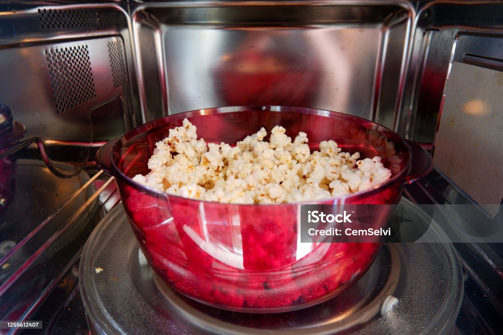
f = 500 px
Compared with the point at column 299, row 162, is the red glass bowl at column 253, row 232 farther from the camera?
No

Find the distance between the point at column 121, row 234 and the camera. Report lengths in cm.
41.8 cm

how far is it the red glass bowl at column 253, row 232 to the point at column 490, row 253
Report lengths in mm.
212 mm

